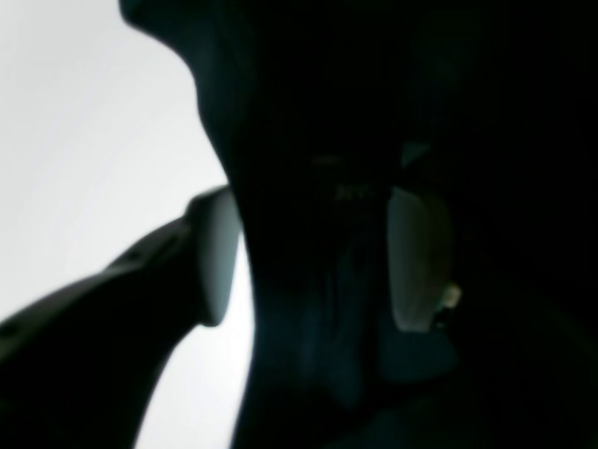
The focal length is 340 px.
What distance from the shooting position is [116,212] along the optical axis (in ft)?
0.487

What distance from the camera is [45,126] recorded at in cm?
14.4

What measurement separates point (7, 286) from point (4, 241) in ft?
0.097

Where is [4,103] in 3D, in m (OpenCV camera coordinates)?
(-0.124, -0.051, 0.149)

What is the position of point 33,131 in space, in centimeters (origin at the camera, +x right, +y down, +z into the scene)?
(-11.2, -3.9, 14.8)

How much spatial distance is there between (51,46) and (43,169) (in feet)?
0.170

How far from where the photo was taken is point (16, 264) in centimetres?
18.5

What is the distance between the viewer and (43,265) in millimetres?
177

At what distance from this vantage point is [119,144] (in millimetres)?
136

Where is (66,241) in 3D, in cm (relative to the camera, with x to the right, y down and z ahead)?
(-10.9, 0.8, 16.4)

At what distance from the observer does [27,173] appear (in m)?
0.158

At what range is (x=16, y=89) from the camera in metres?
0.144

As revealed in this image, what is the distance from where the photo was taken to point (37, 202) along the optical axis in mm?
162

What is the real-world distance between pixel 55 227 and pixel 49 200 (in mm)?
13

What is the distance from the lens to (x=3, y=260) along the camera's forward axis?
0.188 m
